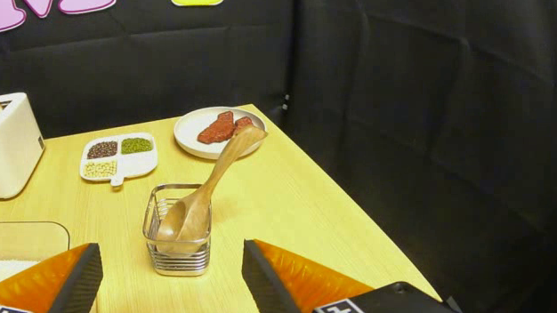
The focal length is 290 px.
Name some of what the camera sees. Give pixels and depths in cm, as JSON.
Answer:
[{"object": "black cloth wall", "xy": [380, 27], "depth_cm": 74.9}]

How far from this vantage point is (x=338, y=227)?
42.2 centimetres

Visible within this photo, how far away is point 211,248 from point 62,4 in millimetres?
702

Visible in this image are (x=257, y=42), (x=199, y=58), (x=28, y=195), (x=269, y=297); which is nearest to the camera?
(x=269, y=297)

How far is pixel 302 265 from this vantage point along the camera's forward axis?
0.414 feet

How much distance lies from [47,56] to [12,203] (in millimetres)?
440

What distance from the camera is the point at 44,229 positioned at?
26.2cm

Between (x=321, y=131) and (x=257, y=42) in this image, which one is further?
(x=321, y=131)

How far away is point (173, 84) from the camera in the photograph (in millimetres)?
757

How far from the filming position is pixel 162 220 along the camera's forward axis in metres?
0.312

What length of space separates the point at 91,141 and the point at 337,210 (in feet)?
1.730

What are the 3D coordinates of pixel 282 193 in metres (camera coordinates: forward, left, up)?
(0.478, -0.009, -0.069)

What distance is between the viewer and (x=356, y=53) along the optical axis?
2.731ft

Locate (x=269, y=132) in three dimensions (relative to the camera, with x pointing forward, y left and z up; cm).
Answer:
(64.3, 2.0, 6.1)

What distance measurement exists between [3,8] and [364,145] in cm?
114.9

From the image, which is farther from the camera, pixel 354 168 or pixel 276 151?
pixel 354 168

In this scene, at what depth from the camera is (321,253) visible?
1.236ft

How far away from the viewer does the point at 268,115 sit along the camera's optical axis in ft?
3.430
